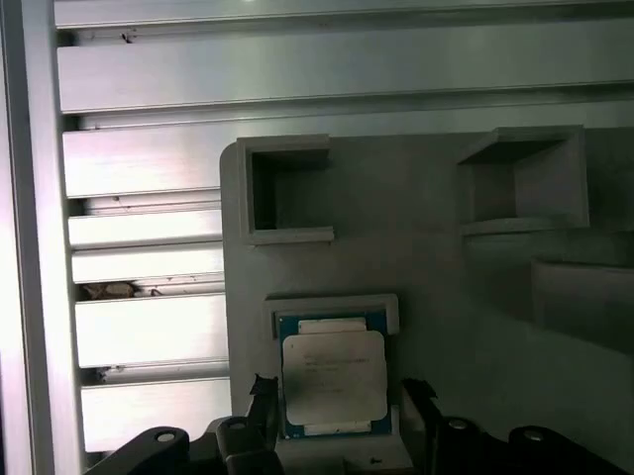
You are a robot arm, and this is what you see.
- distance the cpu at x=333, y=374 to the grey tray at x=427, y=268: 64 millimeters
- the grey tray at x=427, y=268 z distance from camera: 180 millimeters
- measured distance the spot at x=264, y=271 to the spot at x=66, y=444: 125 millimeters
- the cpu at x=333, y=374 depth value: 164 millimeters
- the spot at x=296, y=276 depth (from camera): 178 millimeters
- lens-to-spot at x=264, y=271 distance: 178 millimeters
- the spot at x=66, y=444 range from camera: 182 millimeters
